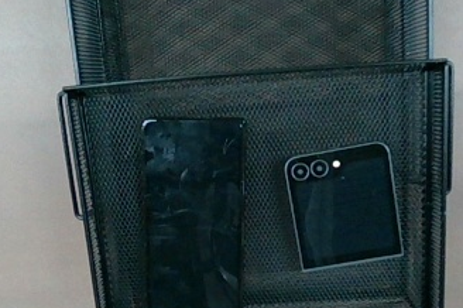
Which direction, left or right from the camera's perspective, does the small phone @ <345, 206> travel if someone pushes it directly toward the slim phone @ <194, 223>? left
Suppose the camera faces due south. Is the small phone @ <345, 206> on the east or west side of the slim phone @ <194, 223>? west
